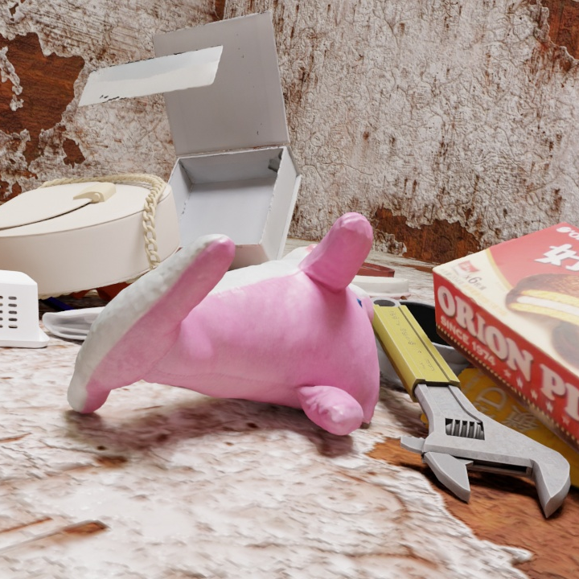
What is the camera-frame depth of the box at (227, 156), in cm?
92.8
